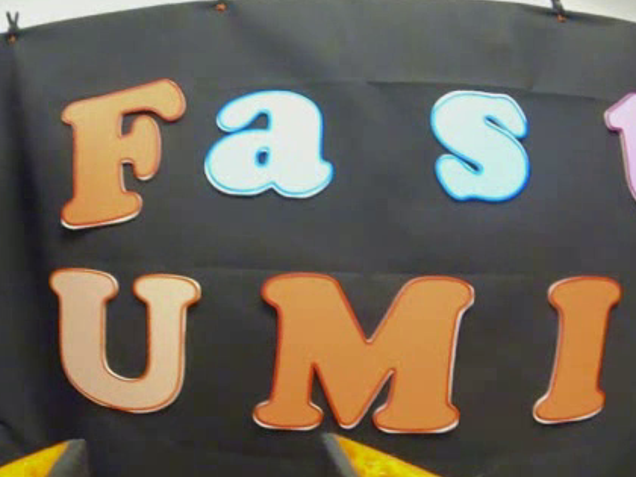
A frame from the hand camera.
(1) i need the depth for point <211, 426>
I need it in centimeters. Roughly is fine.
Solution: 81 cm.
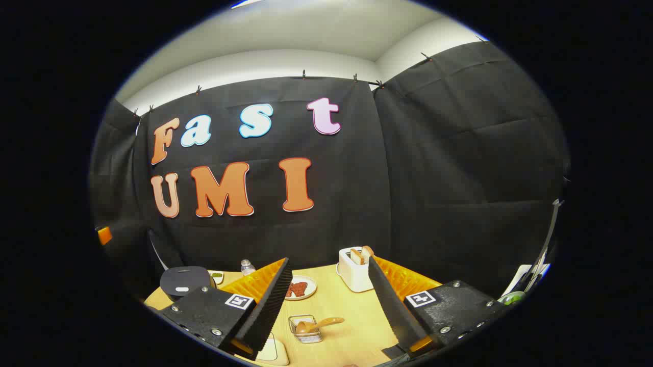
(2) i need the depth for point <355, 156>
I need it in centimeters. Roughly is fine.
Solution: 91 cm.
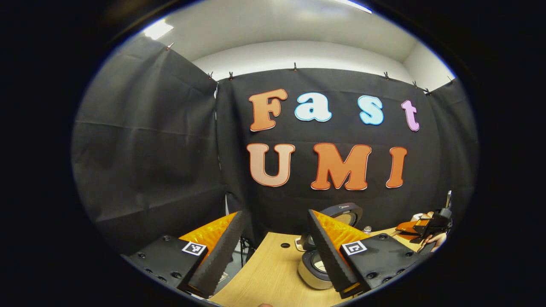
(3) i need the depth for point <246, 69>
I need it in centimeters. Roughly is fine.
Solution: 93 cm.
